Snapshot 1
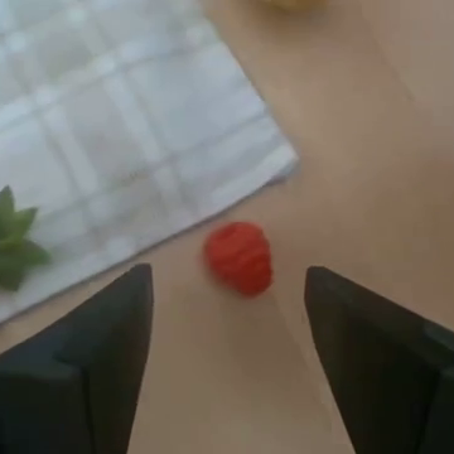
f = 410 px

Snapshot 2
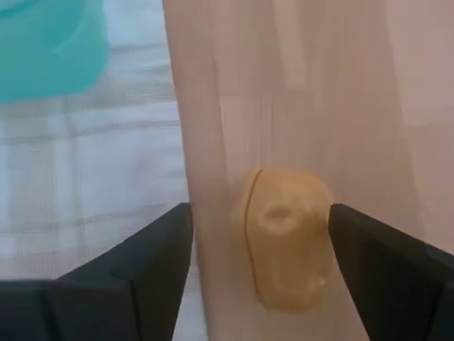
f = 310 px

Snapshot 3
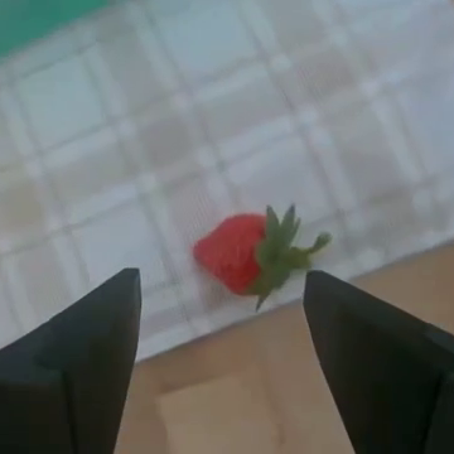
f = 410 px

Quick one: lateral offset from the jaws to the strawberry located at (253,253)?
1.4 cm to the right
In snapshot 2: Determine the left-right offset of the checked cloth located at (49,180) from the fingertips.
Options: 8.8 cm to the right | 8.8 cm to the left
8.8 cm to the left
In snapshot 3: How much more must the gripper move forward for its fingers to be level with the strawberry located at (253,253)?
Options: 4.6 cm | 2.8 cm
4.6 cm
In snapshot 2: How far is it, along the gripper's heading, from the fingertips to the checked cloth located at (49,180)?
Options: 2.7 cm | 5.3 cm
2.7 cm
